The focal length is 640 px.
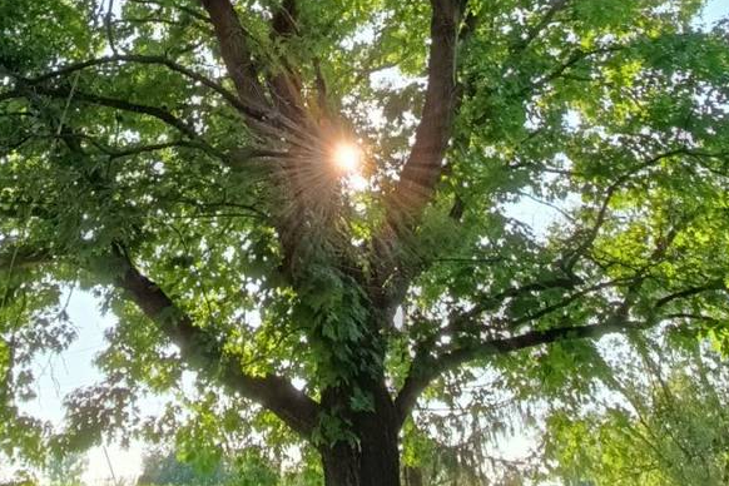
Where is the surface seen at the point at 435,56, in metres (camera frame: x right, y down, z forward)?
(0.55, -1.49, 5.22)

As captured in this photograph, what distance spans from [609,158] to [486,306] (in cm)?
194

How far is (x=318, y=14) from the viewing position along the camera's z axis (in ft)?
17.6

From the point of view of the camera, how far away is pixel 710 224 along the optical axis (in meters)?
6.89

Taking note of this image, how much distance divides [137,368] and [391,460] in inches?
119

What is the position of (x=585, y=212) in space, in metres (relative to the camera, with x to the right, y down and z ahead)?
(2.31, -0.33, 7.17)

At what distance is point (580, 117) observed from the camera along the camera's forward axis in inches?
312

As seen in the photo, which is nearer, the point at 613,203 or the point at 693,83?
the point at 693,83

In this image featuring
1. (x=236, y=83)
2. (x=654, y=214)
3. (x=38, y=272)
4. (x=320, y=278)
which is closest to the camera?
(x=320, y=278)

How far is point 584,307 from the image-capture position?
19.8 ft

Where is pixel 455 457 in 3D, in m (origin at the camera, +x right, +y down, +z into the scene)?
(0.93, 2.27, 7.04)

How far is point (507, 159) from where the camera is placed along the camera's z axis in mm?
6543

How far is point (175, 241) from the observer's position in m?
6.56

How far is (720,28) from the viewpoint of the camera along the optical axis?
6355mm

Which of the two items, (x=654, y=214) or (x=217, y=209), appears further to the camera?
(x=654, y=214)

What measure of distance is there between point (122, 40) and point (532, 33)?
3.93 meters

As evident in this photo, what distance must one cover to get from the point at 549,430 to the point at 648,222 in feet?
8.75

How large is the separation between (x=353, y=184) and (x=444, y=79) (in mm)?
1137

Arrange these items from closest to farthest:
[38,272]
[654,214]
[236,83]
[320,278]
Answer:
[320,278] → [236,83] → [38,272] → [654,214]

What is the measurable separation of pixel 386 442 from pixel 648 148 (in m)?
3.51

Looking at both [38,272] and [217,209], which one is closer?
[217,209]

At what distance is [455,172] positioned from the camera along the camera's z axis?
6.36 meters

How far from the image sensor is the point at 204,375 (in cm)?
500
